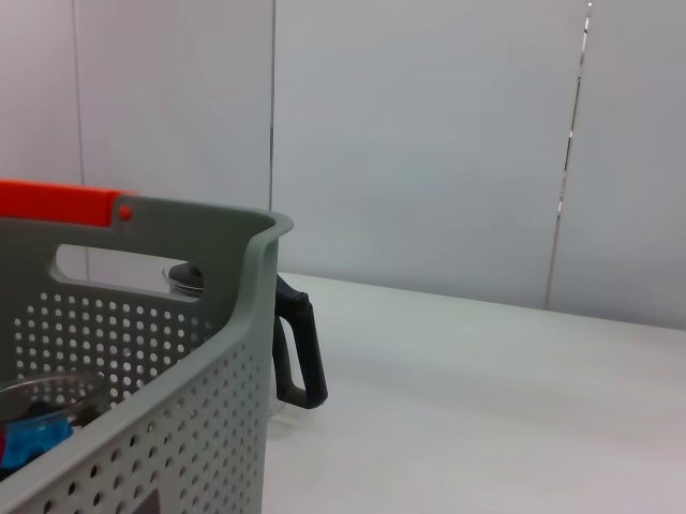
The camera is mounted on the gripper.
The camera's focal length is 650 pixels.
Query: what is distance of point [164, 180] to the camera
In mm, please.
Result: 956 mm.
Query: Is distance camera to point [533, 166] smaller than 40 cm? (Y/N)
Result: N.
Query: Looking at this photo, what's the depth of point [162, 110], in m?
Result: 0.925 m.
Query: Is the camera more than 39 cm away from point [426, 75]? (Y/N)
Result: Y.
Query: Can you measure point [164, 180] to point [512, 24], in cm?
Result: 51.8 cm.
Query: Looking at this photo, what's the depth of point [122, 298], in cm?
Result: 42.1 cm.
